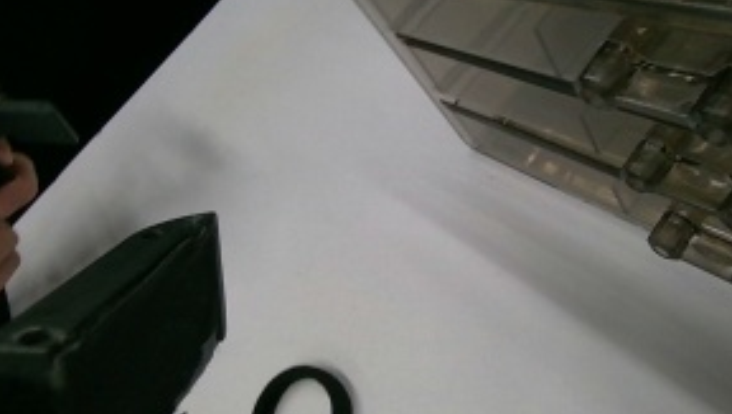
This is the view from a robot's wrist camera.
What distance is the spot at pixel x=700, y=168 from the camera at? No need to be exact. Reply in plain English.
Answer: From the lens, the spot at pixel x=700, y=168 is about 0.12 m away.
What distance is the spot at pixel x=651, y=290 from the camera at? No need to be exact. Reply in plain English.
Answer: From the lens, the spot at pixel x=651, y=290 is about 0.16 m away.
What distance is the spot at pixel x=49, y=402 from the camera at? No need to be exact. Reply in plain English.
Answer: From the lens, the spot at pixel x=49, y=402 is about 0.06 m away.
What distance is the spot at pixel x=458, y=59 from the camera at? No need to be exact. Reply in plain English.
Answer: From the lens, the spot at pixel x=458, y=59 is about 0.17 m away.
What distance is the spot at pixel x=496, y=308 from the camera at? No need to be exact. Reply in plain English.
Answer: From the lens, the spot at pixel x=496, y=308 is about 0.20 m away.
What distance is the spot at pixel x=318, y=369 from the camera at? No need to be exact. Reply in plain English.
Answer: From the lens, the spot at pixel x=318, y=369 is about 0.23 m away.
